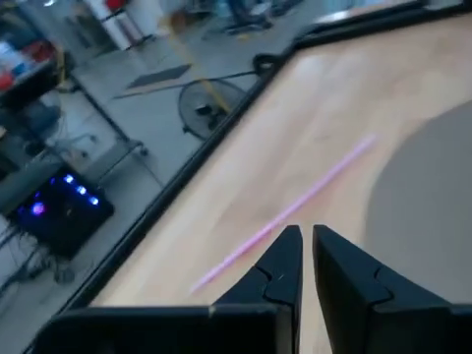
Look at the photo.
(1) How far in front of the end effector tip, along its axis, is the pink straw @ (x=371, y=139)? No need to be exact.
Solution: 30 centimetres.
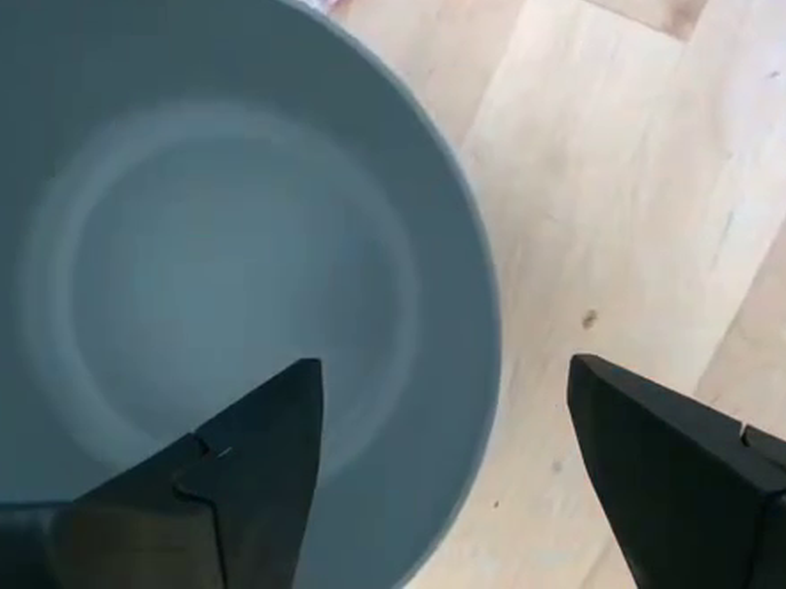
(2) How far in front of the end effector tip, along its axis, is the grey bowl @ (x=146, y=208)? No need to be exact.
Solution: 8 centimetres.
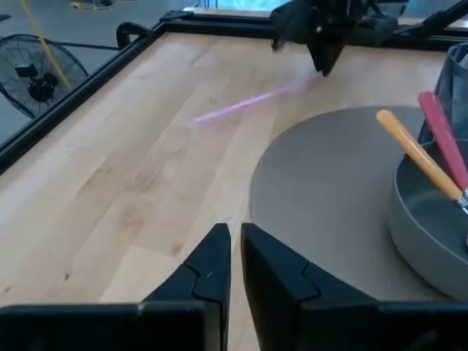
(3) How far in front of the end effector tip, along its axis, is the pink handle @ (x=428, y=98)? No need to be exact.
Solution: 21 centimetres.
